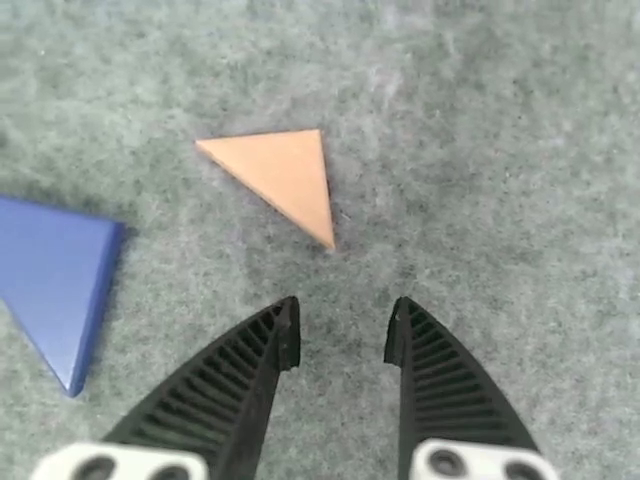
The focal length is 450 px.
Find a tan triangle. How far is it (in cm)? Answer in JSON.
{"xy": [279, 175], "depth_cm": 12.4}
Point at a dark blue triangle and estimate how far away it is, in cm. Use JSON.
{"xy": [50, 280], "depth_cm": 11.7}
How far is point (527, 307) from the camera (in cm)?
14.3
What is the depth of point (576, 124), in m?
0.146
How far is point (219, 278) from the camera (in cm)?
13.1
